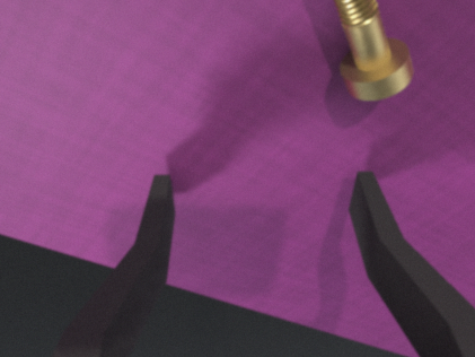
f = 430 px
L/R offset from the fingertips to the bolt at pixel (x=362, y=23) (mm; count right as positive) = 22
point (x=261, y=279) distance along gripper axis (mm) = 12
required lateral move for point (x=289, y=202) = right
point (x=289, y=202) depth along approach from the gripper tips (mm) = 10
